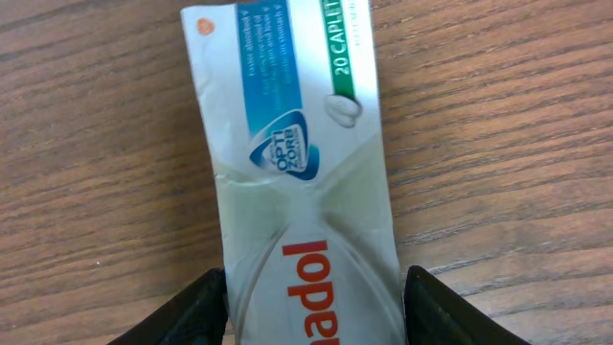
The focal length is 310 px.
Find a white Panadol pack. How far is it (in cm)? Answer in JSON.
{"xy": [282, 54], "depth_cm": 8.2}
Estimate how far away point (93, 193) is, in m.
0.121
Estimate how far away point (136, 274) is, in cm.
12.0
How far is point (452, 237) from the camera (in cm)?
11.3
